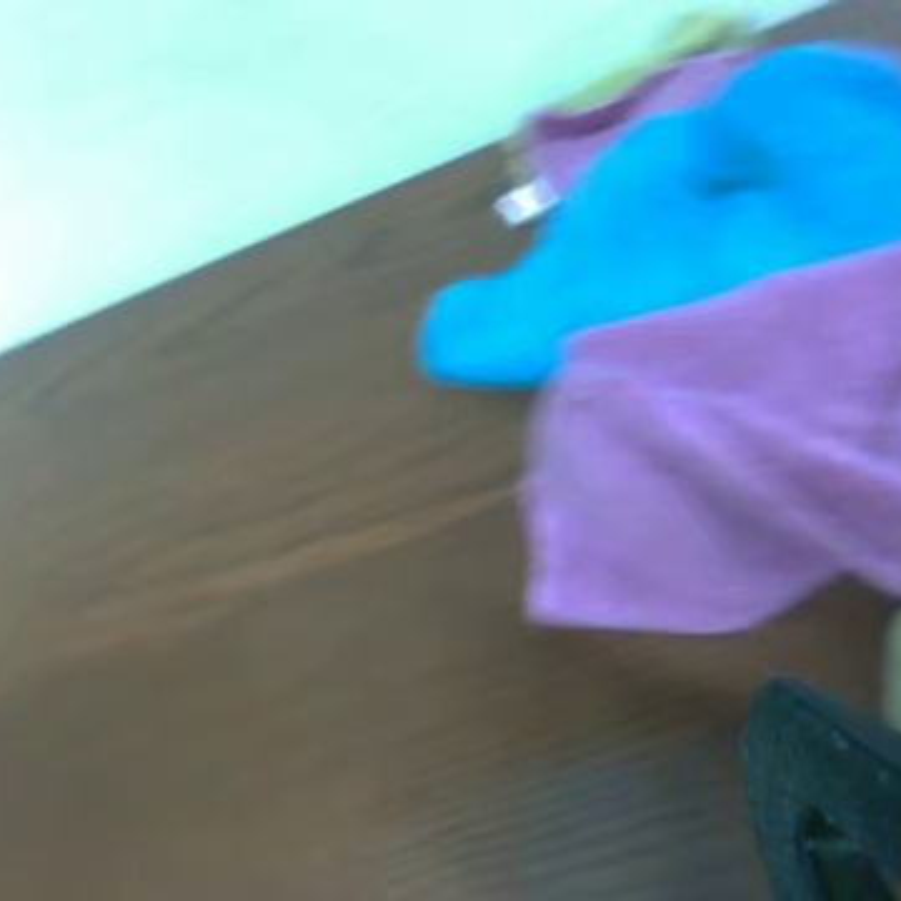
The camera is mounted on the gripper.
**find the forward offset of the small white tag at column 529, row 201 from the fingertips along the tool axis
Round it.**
0.41 metres

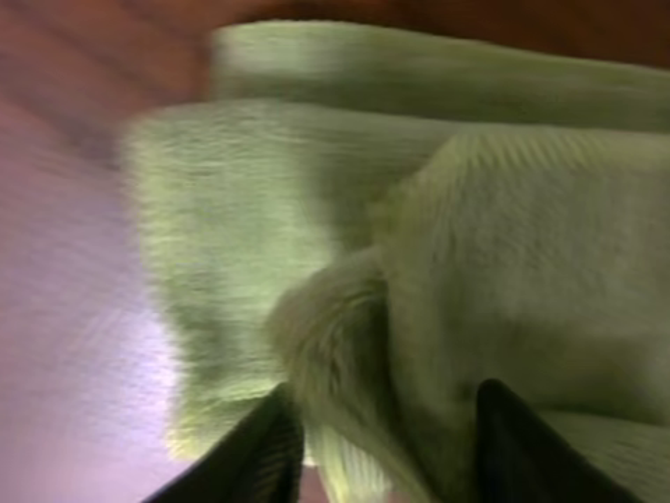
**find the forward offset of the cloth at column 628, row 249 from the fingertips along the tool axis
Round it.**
0.03 metres

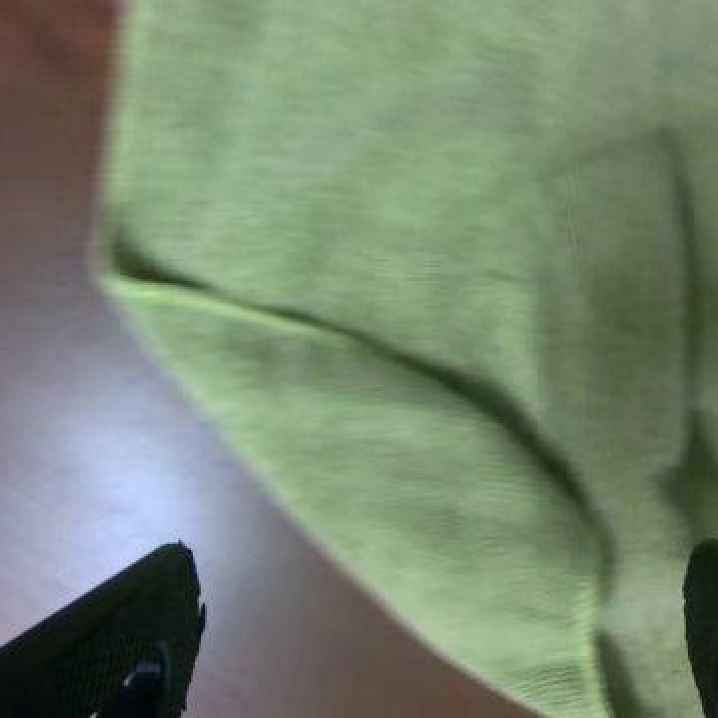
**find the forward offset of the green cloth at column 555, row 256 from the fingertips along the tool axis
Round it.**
0.13 metres

